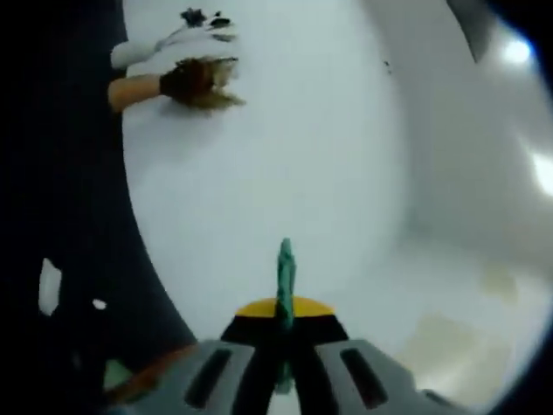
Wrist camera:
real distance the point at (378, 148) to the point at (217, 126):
0.854 m
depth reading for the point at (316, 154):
0.687 m
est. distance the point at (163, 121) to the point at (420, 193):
1.617 m
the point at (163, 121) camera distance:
0.421 m
